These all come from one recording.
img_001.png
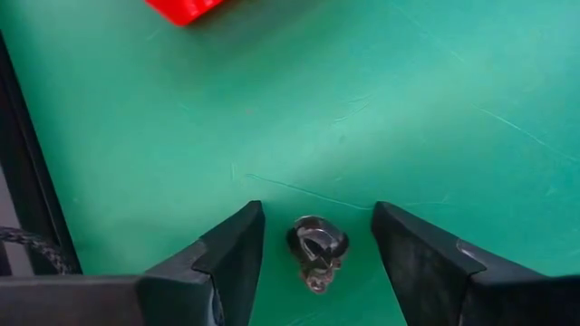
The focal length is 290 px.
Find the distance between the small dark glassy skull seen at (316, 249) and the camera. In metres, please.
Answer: 0.100 m.
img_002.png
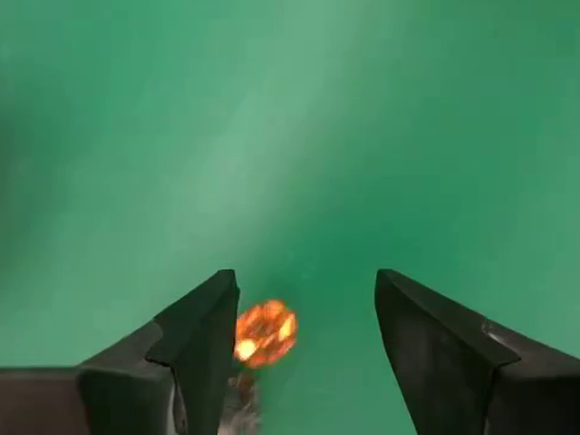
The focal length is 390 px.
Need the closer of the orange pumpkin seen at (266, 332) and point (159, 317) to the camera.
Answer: Point (159, 317).
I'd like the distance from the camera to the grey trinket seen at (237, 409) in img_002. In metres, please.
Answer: 0.147 m.
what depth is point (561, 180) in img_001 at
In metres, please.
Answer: 0.107 m.
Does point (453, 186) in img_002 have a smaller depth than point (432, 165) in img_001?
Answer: No.
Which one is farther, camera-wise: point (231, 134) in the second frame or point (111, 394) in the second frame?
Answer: Point (231, 134) in the second frame.
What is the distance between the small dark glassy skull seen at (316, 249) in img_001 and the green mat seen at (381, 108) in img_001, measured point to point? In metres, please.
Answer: 0.058 m.
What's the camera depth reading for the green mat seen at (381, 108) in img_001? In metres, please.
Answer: 0.112 m.
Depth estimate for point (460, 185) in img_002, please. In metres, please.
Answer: 0.158 m.
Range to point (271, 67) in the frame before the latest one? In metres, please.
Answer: 0.114 m.
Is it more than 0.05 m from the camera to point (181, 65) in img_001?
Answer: Yes.
